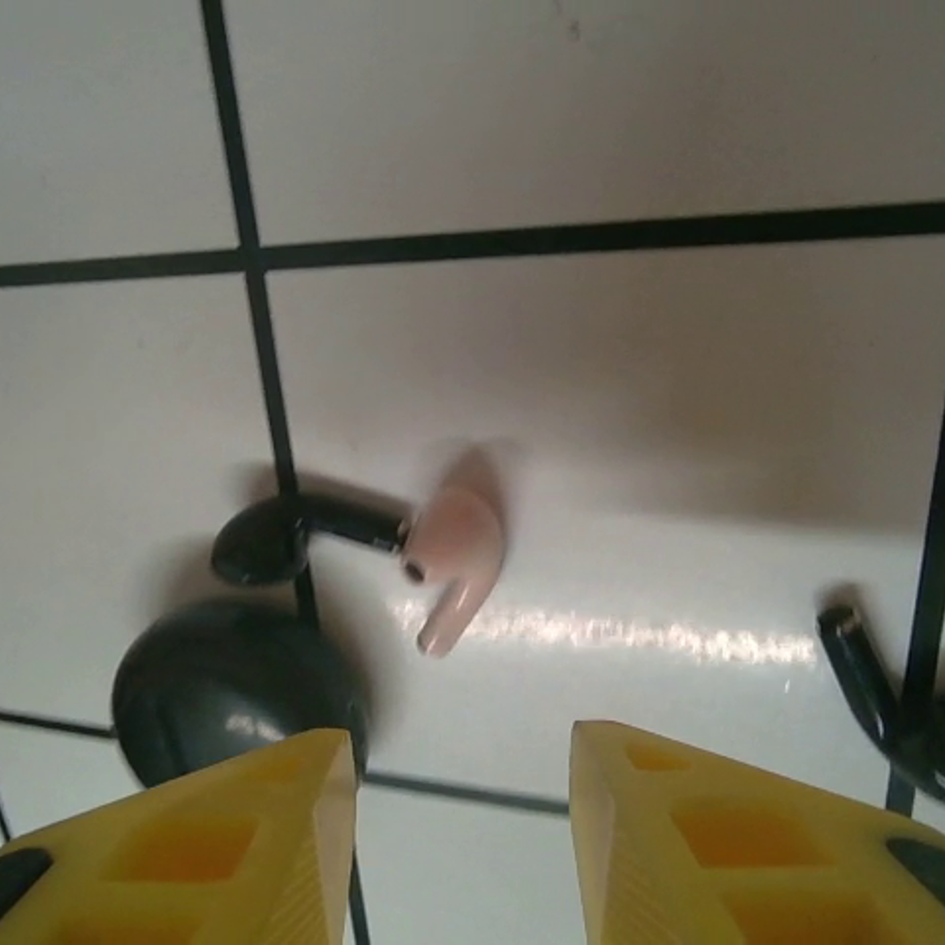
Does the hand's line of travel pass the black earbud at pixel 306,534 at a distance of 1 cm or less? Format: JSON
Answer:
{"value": false}
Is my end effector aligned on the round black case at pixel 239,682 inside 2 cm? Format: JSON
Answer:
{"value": false}
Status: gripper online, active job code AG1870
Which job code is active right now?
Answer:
The active job code is AG1870.
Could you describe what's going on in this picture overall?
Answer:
A few small items lie on a surface of pale, glossy tiles with dark grout lines, including a pink earbud, dark earbuds and a smooth rounded dark object. Two yellow gripper fingers reach in from the bottom edge, and a bright streak of light reflects off the tiles.
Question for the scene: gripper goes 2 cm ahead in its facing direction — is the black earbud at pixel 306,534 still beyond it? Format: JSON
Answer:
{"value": true}
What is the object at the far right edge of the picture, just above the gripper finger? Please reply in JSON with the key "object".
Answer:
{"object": "black earbud"}
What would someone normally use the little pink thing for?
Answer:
It is an earbud, normally worn in the ear to listen to audio.
